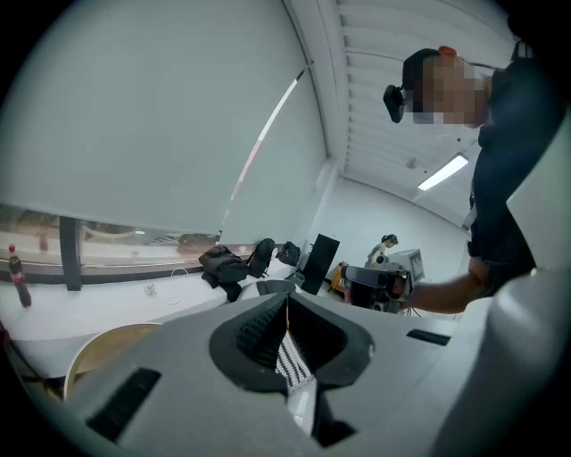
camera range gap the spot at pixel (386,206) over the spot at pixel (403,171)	0.72 metres
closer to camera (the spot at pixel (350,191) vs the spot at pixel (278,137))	the spot at pixel (278,137)
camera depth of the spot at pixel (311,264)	2.25 metres
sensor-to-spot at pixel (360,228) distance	2.99 metres
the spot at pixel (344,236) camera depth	3.10 metres
